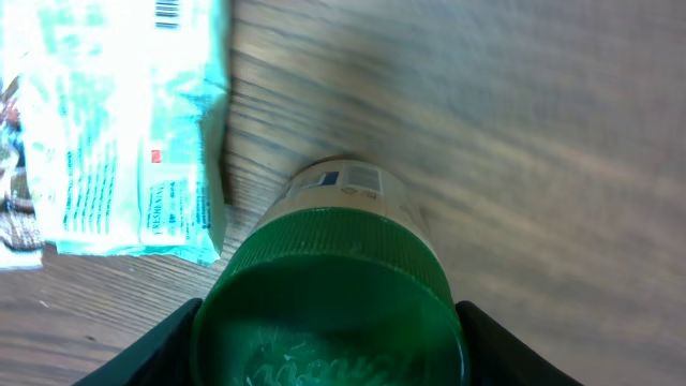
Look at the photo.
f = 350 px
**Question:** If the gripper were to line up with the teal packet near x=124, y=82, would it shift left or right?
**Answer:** For alignment with the teal packet, the direction of travel is left.

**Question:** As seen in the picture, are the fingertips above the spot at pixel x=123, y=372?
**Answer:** Yes.

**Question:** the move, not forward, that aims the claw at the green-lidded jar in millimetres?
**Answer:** Depth aside, aligning with the green-lidded jar needs a move of 2 millimetres to the left and 18 millimetres up.

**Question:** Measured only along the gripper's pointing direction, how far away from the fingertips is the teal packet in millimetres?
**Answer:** The approach-axis offset between the TCP and the teal packet is 59 millimetres.

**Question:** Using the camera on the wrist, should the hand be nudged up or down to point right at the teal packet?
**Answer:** In the gripper's camera frame, the direction toward the teal packet is up.

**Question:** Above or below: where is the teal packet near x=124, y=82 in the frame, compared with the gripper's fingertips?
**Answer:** In the frame, the teal packet near x=124, y=82 is above the gripper's fingertips.

